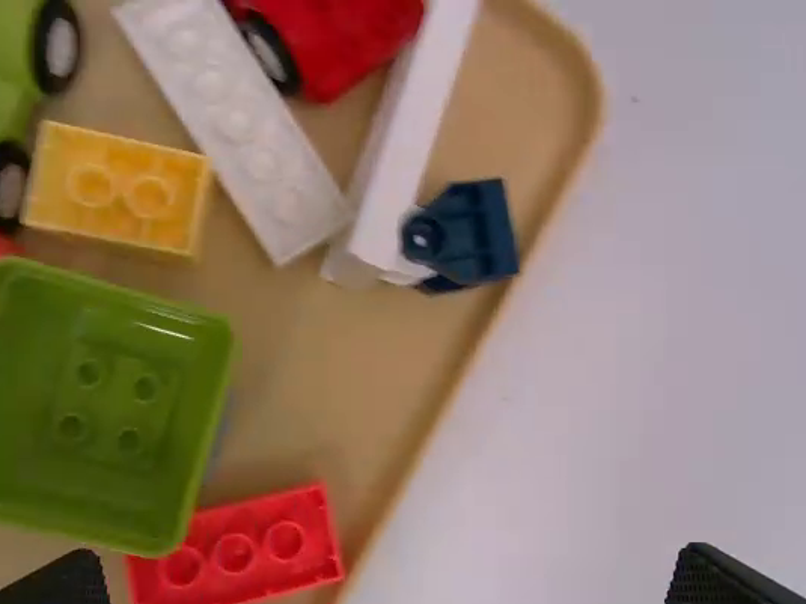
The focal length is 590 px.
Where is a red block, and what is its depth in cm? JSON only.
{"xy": [237, 555], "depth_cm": 18.5}
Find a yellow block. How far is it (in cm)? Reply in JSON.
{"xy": [119, 190], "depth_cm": 17.5}
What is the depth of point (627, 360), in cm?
23.5
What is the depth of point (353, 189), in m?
0.202
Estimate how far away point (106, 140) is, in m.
0.175
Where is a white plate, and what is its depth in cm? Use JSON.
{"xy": [237, 124], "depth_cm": 19.2}
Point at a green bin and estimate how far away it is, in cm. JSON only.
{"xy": [74, 407], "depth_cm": 15.9}
